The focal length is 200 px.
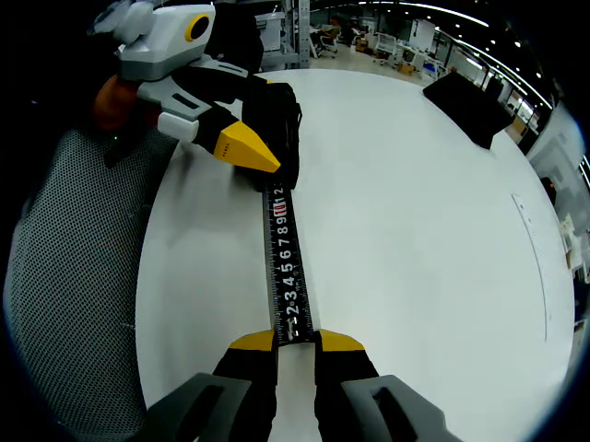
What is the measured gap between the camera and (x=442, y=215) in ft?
0.535

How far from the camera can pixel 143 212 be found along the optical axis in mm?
186

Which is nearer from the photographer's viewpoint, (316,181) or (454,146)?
(316,181)

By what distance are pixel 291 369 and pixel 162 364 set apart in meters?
0.113

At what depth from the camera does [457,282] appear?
0.133 meters

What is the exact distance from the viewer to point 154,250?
0.156 metres

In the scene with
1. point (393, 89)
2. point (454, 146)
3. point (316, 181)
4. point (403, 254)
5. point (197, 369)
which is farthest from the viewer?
point (393, 89)

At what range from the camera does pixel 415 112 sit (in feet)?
0.832

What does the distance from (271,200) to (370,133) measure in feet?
0.523

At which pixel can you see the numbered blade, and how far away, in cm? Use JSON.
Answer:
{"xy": [283, 277], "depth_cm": 12.2}

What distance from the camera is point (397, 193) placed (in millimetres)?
174

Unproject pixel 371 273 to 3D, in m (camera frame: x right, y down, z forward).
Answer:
(0.057, 0.031, 0.143)

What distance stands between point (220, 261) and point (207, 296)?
0.032 metres

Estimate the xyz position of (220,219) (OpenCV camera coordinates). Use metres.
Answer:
(-0.070, -0.012, 0.169)

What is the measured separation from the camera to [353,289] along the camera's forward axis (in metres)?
0.138

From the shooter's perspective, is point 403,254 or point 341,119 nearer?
point 403,254

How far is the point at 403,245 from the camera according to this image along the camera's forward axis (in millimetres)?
151

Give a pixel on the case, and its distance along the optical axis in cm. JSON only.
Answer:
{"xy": [277, 121], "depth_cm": 14.6}

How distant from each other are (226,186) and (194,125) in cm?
8.3
